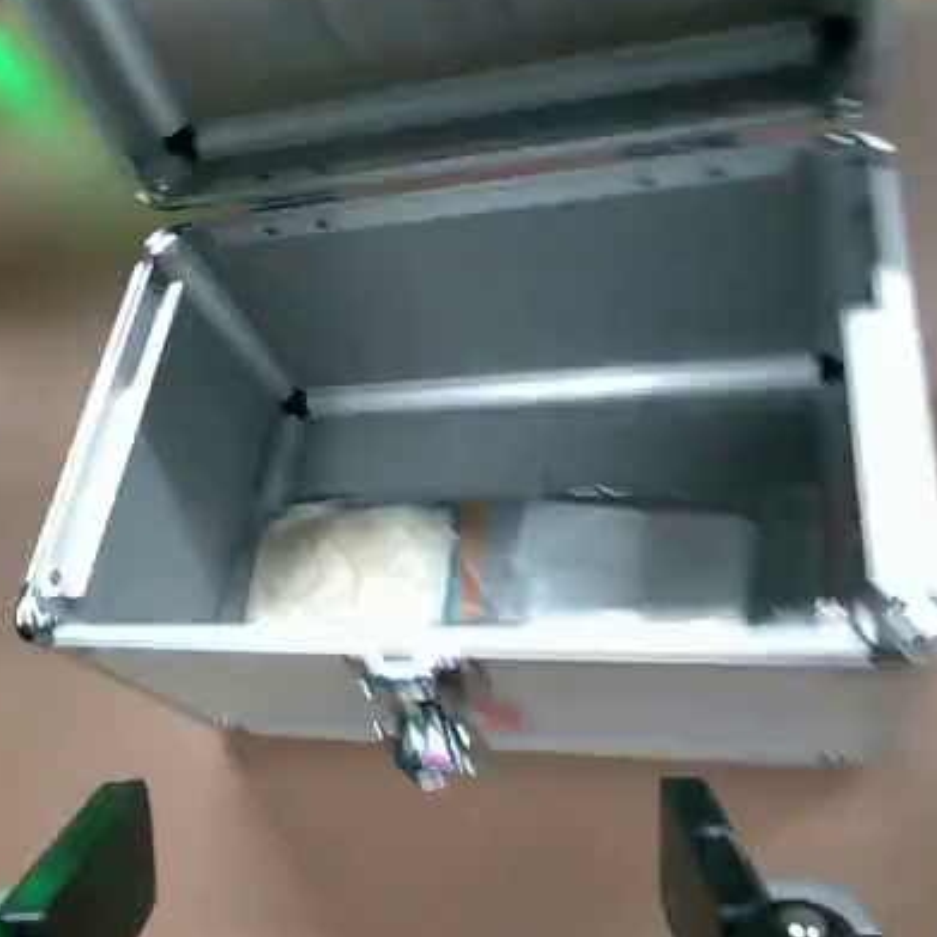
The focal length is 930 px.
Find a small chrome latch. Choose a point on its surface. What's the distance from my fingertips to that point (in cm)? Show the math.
Where the fingertips would meet: pixel (412, 791), depth ≈ 15.6 cm
Small chrome latch: pixel (420, 696), depth ≈ 23.3 cm
Ahead = object depth - fingertip depth = 23.3 - 15.6 = 7.7 cm
Right of the fingertips ≈ -0.2 cm
Down from the fingertips ≈ 0.3 cm
Total distance = sqrt(ahead^2 + right^2 + down^2) = sqrt(7.7^2 + (-0.2)^2 + 0.3^2) = 7.7 cm
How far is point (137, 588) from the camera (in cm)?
30.8
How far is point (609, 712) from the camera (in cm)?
26.1
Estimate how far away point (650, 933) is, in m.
0.290
